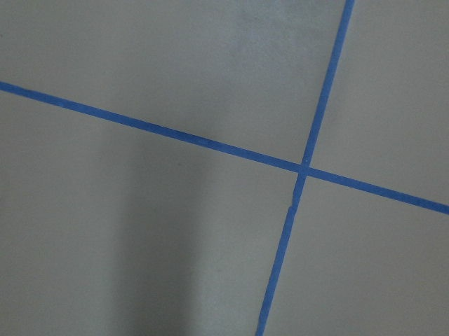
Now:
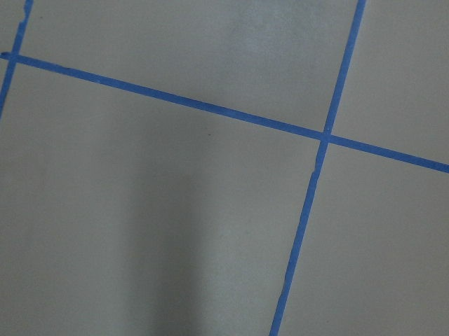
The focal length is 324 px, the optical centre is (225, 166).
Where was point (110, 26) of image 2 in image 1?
[75, 47]
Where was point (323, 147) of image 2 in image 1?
[300, 180]
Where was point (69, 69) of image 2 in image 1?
[30, 93]
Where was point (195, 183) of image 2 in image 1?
[164, 216]
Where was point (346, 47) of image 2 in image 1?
[326, 75]
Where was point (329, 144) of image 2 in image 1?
[307, 177]
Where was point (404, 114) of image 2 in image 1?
[387, 146]
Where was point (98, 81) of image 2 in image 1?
[61, 106]
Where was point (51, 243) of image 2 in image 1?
[8, 280]
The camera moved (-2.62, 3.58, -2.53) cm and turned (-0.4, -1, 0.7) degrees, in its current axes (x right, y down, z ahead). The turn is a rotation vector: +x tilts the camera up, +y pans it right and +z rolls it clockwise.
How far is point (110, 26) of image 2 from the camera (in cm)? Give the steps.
In image 1: (75, 47)
Lens distortion: small
With the camera's turn undone = (75, 47) rotated by (0.4, 1, -0.7) degrees = (80, 47)
Shift in x = 80 − 110 = -30 px
Pixels from centre = 80 − 225 = -145 px
Depth = (focal length × move right − pixels from centre × move ahead) / shift = (324 × (-2.62) − (-145) × (-2.53)) / (-30) = (-848.88 − 366.85) / (-30) = -1215.73 / (-30) = 40.5 cm
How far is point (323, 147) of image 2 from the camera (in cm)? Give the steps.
In image 1: (300, 180)
Lens distortion: small
With the camera's turn undone = (300, 180) rotated by (0.4, 1, -0.7) degrees = (306, 177)
Shift in y = 177 − 147 = 30 px
Pixels from centre = 177 − 166 = 11 px
Depth = (focal length × move down − pixels from centre × move ahead) / shift = (324 × 3.58 − 11 × (-2.53)) / 30 = (1159.92 − (-27.83)) / 30 = 1187.75 / 30 = 39.6 cm
